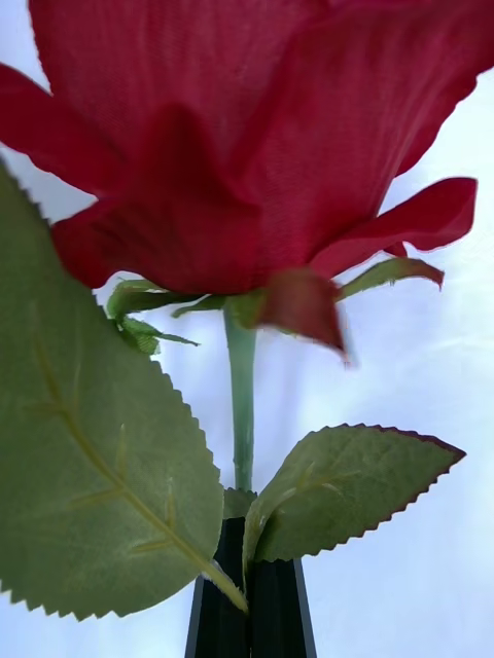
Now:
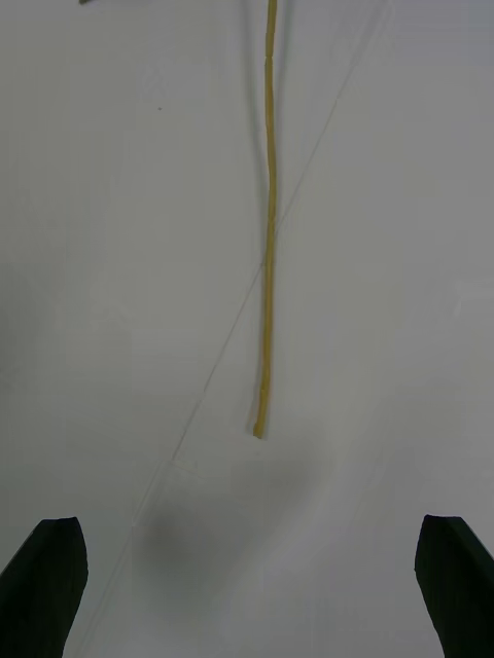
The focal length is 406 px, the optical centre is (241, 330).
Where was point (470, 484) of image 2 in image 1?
out of view
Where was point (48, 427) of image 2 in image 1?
out of view
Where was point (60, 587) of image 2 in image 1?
on the gripper
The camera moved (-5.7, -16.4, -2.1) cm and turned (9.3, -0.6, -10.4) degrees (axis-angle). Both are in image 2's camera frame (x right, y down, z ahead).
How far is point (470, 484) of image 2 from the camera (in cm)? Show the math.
Match in image 1: out of view, so can't triangulate
Estimated depth ≈ 14.3 cm
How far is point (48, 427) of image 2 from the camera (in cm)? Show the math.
Match in image 1: out of view, so can't triangulate
Estimated depth ≈ 13.9 cm
